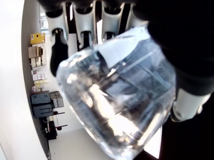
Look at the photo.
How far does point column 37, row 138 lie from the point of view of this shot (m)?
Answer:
Roughly 0.555 metres.
